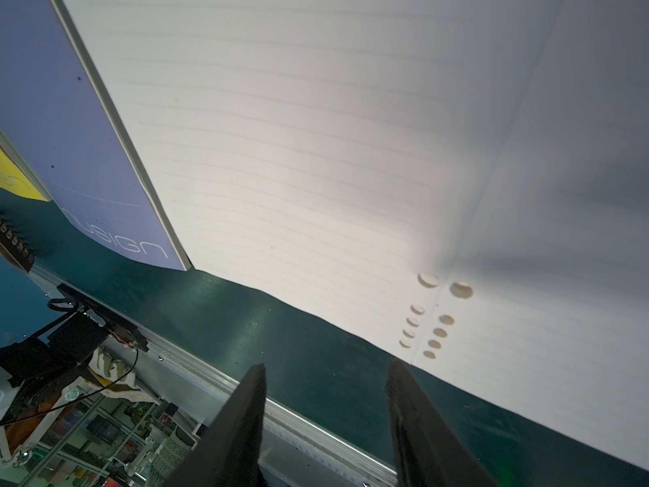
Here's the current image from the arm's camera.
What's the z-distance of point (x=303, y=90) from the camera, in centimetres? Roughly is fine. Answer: 9 cm.
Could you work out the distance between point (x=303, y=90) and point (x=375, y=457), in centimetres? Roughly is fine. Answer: 30 cm.
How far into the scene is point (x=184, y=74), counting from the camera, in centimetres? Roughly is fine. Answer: 10 cm.
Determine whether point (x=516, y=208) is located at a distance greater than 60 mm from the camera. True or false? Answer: True.
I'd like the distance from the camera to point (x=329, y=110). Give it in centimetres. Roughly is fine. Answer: 9 cm.
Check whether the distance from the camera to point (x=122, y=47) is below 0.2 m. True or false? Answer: True.
